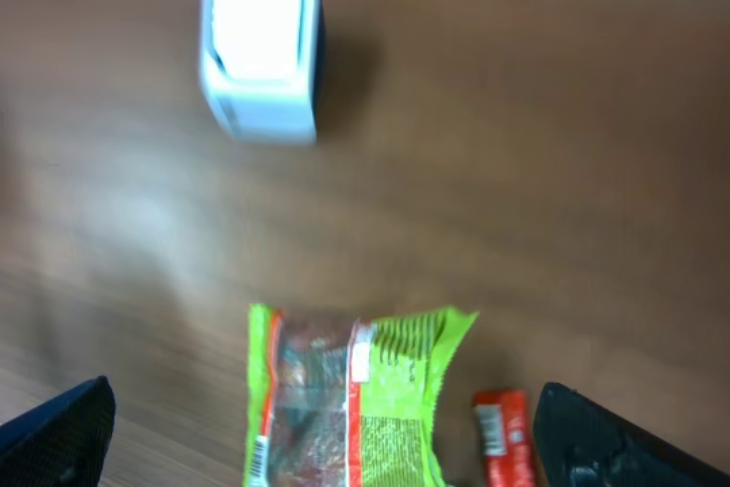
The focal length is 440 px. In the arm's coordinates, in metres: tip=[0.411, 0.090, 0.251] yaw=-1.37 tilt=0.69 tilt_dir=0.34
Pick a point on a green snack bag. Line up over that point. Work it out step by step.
Green snack bag: at (345, 378)
Going straight down, the gripper lands at: (359, 373)
Error right in the picture ≈ -0.009 m
Error up in the picture ≈ -0.004 m
Picture right, in the arm's axes = (cos(yaw), sin(yaw)) = (cos(-1.37), sin(-1.37)) = (0.199, -0.980)
Picture up, in the arm's axes = (-sin(yaw), cos(yaw)) = (0.980, 0.199)
Move = error right * picture right + error up * picture up = -0.009 * (0.199, -0.980) + (-0.004) * (0.980, 0.199) = (-0.006, 0.008) m
Goal = tip + move = (0.411, 0.090) + (-0.006, 0.008) = (0.405, 0.098) m
Distance to move = sqrt((-0.006)^2 + 0.008^2) = 0.010 m
Lined up before moving (within 0.02 m)? 0.010 < 0.02, so yes
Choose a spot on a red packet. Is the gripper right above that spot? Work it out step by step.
Red packet: at (498, 405)
Going straight down, the gripper lands at: (359, 373)
Error right in the picture ≈ 0.097 m
Error up in the picture ≈ -0.023 m
Picture right, in the arm's axes = (cos(yaw), sin(yaw)) = (cos(-1.37), sin(-1.37)) = (0.199, -0.980)
Picture up, in the arm's axes = (-sin(yaw), cos(yaw)) = (0.980, 0.199)
Move = error right * picture right + error up * picture up = 0.097 * (0.199, -0.980) + (-0.023) * (0.980, 0.199) = (-0.003, -0.100) m
Goal = tip + move = (0.411, 0.090) + (-0.003, -0.100) = (0.408, -0.010) m
Distance to move = sqrt((-0.003)^2 + (-0.100)^2) = 0.100 m
Lined up (within 0.02 m)? 0.100 >= 0.02, so no
